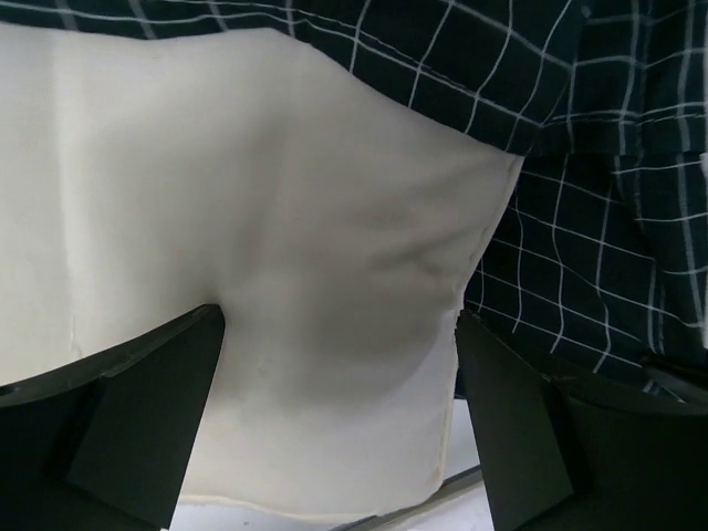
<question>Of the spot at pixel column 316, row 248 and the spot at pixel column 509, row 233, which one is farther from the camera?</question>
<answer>The spot at pixel column 509, row 233.</answer>
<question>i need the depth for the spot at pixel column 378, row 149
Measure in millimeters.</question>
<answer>134 millimeters.</answer>
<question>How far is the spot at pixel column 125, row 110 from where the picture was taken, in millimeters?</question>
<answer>123 millimeters.</answer>
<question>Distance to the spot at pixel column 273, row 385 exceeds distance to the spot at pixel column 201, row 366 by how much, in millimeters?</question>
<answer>29 millimeters.</answer>
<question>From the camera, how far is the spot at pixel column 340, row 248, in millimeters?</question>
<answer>145 millimeters.</answer>
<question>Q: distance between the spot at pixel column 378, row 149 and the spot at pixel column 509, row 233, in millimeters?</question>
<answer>69 millimeters.</answer>
